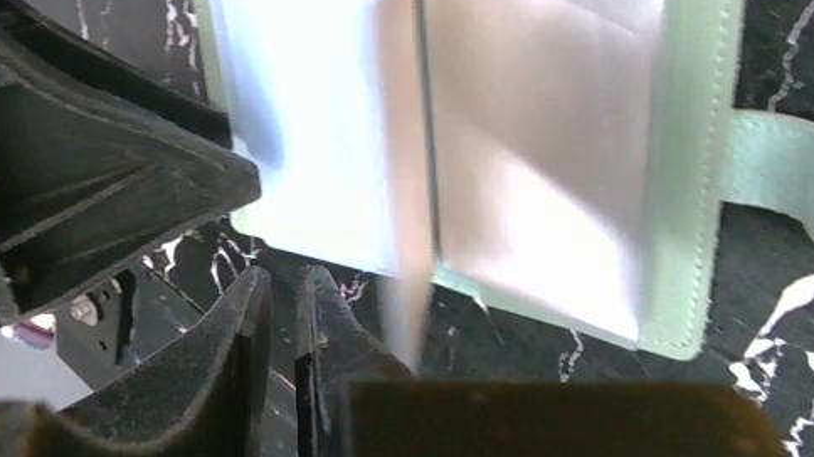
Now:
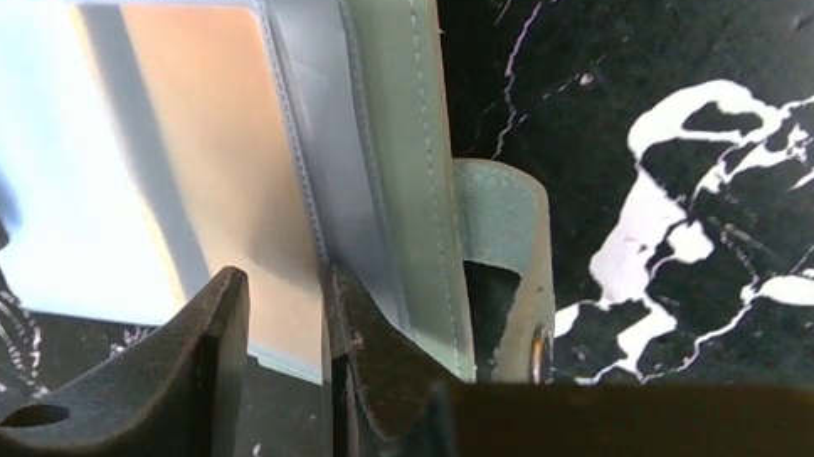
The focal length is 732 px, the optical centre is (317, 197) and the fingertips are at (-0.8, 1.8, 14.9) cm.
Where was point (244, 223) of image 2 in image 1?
[501, 168]
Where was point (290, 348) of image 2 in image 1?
[519, 282]
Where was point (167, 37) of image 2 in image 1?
out of view
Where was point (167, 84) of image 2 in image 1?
[458, 41]
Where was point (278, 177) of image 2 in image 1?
[551, 124]
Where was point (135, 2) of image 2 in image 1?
out of view
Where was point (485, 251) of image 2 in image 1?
[758, 195]
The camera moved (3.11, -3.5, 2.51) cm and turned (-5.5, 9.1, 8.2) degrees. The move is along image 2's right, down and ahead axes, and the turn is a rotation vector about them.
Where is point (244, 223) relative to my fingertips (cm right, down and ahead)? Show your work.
In image 1: (501, 168)
Lens distortion: small
With the camera's turn undone = (501, 168) rotated by (5.5, -9.1, -8.2) degrees = (372, 81)
Parallax in y = 81 − 223 = -142 px
Pixels from centre = 81 − 197 = -116 px
Depth = (focal length × move down − pixels from centre × move ahead) / parallax = (732 × (-3.5) − (-116) × 2.51) / (-142) = (-2562 − (-291.16)) / (-142) = -2270.84 / (-142) = 16.0 cm
Right of the camera = (x − centre x) × depth / focal length = (244 − 317) × 16.0 / 732 = -1.6 cm
Down from the camera = (y − centre y) × depth / focal length = (223 − 197) × 16.0 / 732 = 0.6 cm
From the fingertips = (right, down, depth) − fingertips = (-1.6, 0.6, 16.0) − (-0.8, 1.8, 14.9) = (-0.8, -1.2, 1.1) cm
Would closing now pinch that exact spot? no
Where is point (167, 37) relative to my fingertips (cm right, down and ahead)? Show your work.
In image 1: out of view, so can't triangulate
Estimated depth ≈ 15.1 cm
Right of the camera = (x − centre x) × depth / focal length = (167 − 317) × 15.1 / 732 = -3.1 cm
Down from the camera = (y − centre y) × depth / focal length = (37 − 197) × 15.1 / 732 = -3.3 cm
From the fingertips = (right, down, depth) − fingertips = (-3.1, -3.3, 15.1) − (-0.8, 1.8, 14.9) = (-2.3, -5.1, 0.2) cm
Would closing now pinch that exact spot? no
